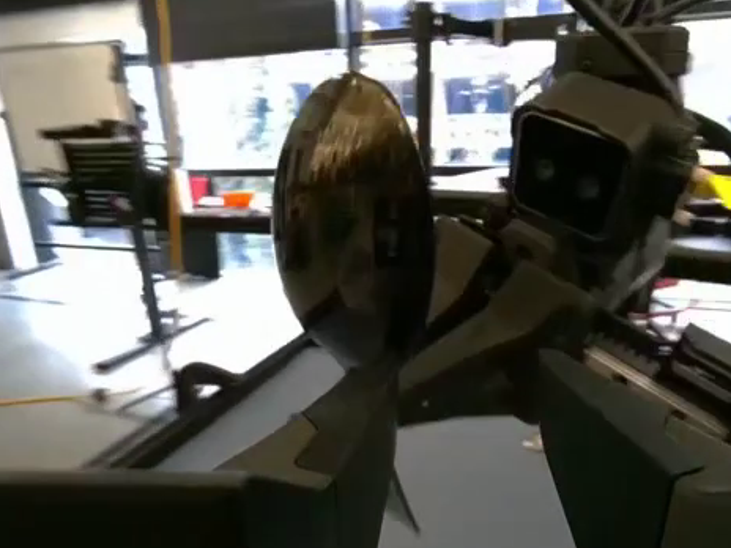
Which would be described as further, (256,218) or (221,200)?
(221,200)

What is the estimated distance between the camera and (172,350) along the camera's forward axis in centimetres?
284.0

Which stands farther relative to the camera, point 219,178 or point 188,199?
point 219,178

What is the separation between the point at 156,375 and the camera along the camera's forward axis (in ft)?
8.439

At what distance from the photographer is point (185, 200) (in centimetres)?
236.9

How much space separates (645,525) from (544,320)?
4.00 inches

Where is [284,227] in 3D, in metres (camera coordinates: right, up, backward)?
(-0.021, 0.012, -0.136)

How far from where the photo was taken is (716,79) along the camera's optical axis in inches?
98.60

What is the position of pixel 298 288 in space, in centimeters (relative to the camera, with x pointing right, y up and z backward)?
(-1.7, -0.4, -13.8)

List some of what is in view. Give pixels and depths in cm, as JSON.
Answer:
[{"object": "dark bowl", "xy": [358, 229], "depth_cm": 12.7}]

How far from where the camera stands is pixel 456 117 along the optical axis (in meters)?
3.121

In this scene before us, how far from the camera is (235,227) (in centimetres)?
219.8

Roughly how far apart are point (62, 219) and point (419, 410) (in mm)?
2781

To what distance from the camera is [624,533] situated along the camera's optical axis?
65 mm

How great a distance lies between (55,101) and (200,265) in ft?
4.737

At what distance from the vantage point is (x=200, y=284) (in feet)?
12.873

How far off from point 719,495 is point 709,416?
0.131 m

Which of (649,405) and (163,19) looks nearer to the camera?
(649,405)
